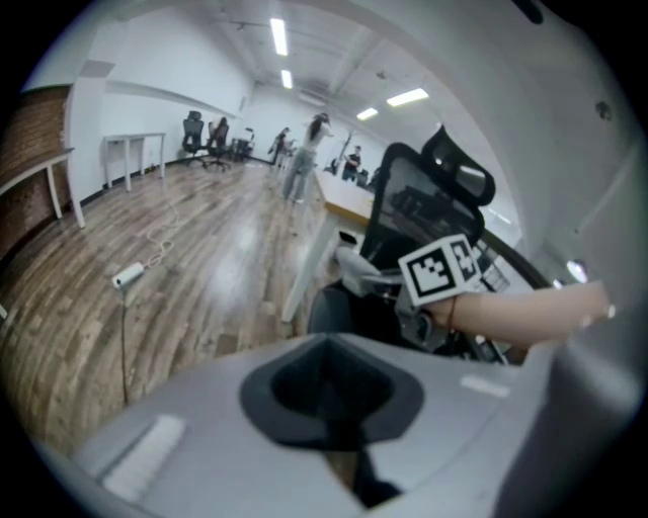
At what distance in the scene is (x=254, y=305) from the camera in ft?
2.87

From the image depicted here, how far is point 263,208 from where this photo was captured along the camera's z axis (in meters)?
1.94

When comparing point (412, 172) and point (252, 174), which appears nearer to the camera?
point (412, 172)

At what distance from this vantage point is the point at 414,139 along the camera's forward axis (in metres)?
3.87

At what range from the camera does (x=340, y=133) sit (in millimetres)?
4214

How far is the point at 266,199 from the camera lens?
7.331ft

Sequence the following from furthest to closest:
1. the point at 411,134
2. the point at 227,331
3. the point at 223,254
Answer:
1. the point at 411,134
2. the point at 223,254
3. the point at 227,331

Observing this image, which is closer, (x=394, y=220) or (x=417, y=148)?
(x=394, y=220)

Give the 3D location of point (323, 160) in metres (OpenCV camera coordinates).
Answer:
(-0.063, -3.363, 4.607)

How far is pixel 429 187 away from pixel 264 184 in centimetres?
320.5

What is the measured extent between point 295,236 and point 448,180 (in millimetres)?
1510

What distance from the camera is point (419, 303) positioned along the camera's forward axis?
6.70 inches

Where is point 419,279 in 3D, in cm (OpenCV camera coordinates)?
(11.9, 2.6, 17.2)

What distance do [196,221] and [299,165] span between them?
6.016ft

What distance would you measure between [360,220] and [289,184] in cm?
248.1

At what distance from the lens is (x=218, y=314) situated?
72.7cm

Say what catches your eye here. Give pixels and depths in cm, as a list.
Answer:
- cloth (354, 268): 32.4 cm
- chair (426, 201): 41.0 cm

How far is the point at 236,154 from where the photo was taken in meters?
3.67
